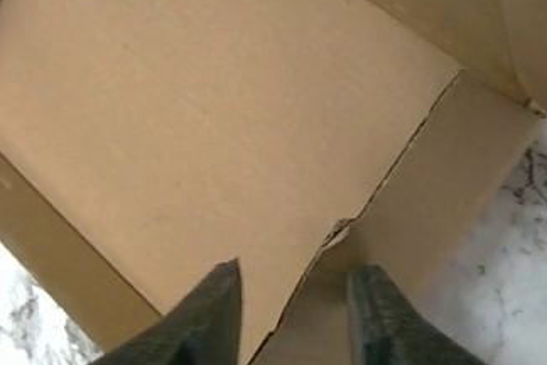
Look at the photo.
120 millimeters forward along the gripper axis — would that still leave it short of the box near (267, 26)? no
